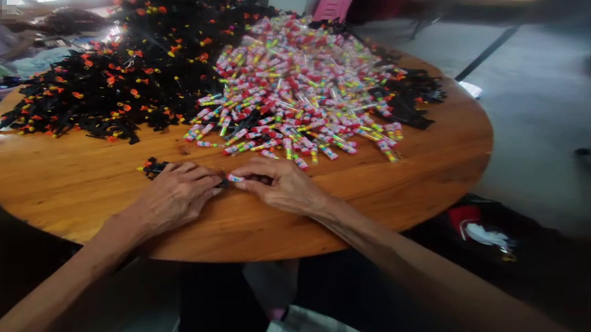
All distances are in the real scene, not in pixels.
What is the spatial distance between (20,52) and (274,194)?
2.291m

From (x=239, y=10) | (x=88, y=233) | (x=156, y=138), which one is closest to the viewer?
(x=88, y=233)

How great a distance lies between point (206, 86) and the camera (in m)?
0.381

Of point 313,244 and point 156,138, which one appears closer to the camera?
point 313,244

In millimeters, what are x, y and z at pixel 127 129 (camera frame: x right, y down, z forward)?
(-331, -89, 338)

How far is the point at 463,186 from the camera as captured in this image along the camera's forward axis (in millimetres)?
429

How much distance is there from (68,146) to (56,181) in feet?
0.348

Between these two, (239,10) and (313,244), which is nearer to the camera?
(313,244)

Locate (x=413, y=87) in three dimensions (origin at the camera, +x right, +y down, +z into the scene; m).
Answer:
(0.268, -0.255, 0.605)

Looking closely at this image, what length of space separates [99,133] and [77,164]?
0.314ft

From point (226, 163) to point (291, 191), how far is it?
14.3cm

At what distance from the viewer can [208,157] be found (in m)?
0.354

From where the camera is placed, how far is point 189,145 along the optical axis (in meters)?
0.362

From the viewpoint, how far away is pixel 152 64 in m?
0.308

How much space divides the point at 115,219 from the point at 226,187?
153 millimetres

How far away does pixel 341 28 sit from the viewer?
24.39 inches

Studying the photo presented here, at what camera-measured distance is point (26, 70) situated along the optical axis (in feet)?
2.401

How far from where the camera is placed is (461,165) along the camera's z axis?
1.502ft

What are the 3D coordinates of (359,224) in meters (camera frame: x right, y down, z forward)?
(0.062, 0.082, 0.289)

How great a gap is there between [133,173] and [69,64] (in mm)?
477

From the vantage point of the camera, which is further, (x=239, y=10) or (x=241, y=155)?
(x=239, y=10)

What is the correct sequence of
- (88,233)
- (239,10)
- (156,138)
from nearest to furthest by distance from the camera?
(88,233), (156,138), (239,10)

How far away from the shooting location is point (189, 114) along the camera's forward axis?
1.298 ft
